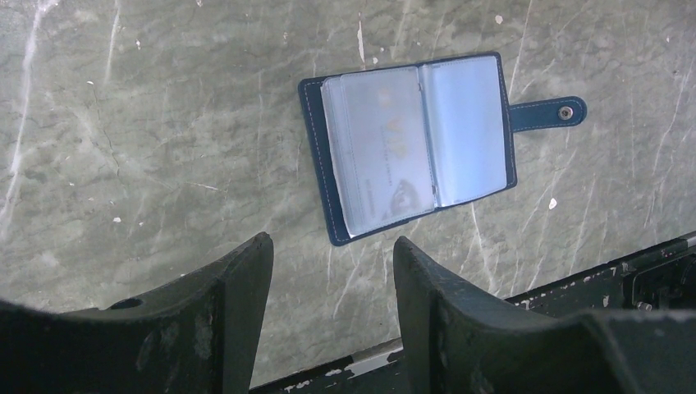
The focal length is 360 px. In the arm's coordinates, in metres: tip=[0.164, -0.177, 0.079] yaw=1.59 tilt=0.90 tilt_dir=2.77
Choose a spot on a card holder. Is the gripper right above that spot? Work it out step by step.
Card holder: pixel (349, 111)
Spot straight below the gripper: (285, 218)
Gap right in the image: about 0.034 m
Gap up in the image: about 0.064 m
Image right, in the arm's axes = (cos(yaw), sin(yaw)) = (cos(1.59), sin(1.59)) = (-0.019, 1.000)
Image up, in the arm's axes = (-sin(yaw), cos(yaw)) = (-1.000, -0.019)
Move = gap right * image right + gap up * image up = 0.034 * (-0.019, 1.000) + 0.064 * (-1.000, -0.019) = (-0.065, 0.033) m
New position = tip + move = (0.164, -0.177) + (-0.065, 0.033) = (0.099, -0.144) m
Length of the move = sqrt((-0.065)^2 + 0.033^2) = 0.073 m
Lined up (within 0.02 m)? 0.073 >= 0.02, so no
